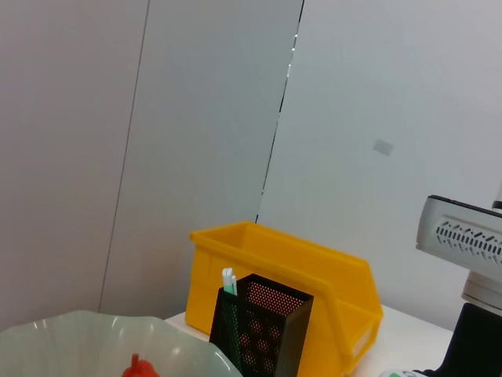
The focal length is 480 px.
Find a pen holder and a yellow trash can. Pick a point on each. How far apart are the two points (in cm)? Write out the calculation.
Pen holder: pixel (260, 323), depth ~ 42.1 cm
Yellow trash can: pixel (281, 255), depth ~ 64.9 cm
Gap across the image ~ 4.5 cm
Depth gap = 64.9 - 42.1 = 22.8 cm
Distance = sqrt(gap across the image**2 + depth gap**2) = sqrt(4.5**2 + 22.8**2) = 23.2 cm
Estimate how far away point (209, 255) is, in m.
0.557
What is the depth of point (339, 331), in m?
0.486
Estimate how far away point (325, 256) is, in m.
0.620
